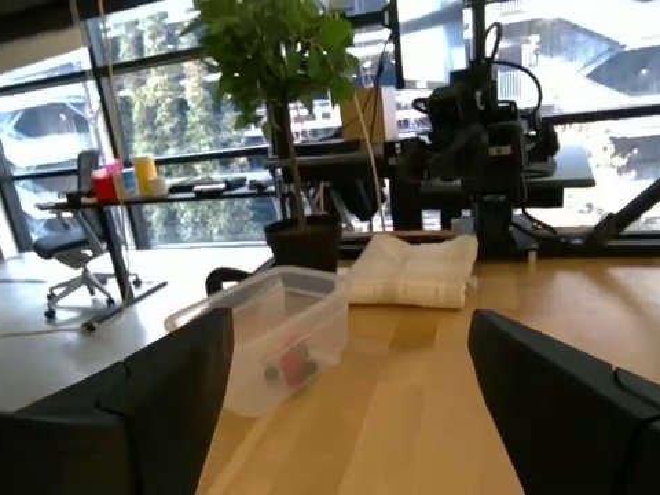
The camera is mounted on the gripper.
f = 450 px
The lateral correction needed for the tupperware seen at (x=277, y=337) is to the left.
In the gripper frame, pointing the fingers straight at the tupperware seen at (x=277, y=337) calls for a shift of 4.3 cm left and 14.2 cm down.
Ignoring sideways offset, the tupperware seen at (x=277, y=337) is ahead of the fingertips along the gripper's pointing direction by 23.4 cm.
